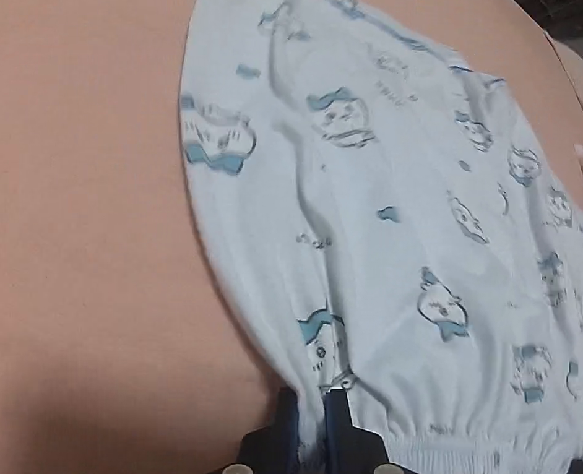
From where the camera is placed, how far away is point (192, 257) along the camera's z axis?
0.168m

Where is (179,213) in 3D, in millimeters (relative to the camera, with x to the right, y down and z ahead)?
(-52, -12, 175)

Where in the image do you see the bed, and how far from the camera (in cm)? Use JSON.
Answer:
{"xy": [5, 185], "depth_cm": 14.3}

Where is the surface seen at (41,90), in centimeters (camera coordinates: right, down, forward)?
(-13.6, -8.6, 16.7)

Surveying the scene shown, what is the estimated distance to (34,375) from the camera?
4.74 inches

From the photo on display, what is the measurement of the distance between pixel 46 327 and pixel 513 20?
1054 mm

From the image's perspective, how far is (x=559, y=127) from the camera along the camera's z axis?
1.761 feet

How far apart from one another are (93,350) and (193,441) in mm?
55

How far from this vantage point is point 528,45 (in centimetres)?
68.6

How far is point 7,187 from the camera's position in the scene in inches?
5.62

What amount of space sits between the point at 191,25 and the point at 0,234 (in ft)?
0.577

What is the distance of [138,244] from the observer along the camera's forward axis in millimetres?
160

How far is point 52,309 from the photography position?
0.134 meters

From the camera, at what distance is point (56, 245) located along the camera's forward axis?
14.4cm
